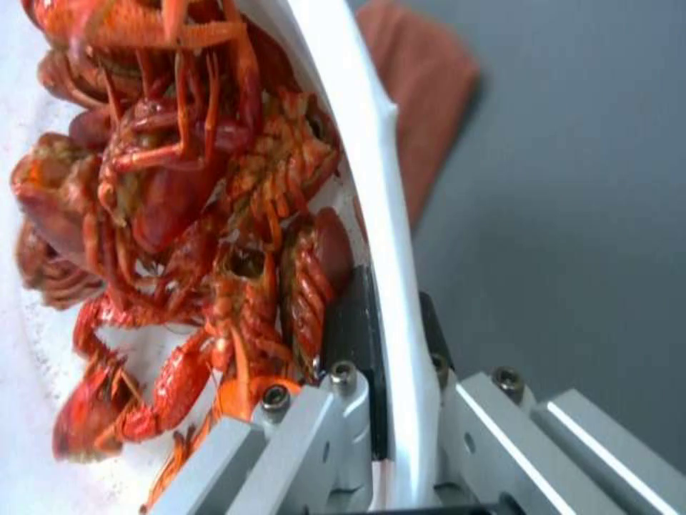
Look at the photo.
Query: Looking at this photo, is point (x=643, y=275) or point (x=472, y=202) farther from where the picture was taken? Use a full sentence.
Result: Comparing how far point (x=643, y=275) and point (x=472, y=202) are from the camera, the farther is point (x=472, y=202).
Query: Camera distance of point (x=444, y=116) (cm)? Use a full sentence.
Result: Looking through the camera, point (x=444, y=116) is about 26.6cm away.
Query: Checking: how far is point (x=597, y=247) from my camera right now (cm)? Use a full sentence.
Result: From where the picture was taken, point (x=597, y=247) is about 21.9cm away.
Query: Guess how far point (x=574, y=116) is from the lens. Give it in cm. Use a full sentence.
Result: Along the camera's viewing axis, point (x=574, y=116) is 21.8cm out.
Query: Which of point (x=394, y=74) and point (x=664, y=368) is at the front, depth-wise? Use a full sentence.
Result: Between point (x=394, y=74) and point (x=664, y=368), the one that comes first in depth is point (x=664, y=368).
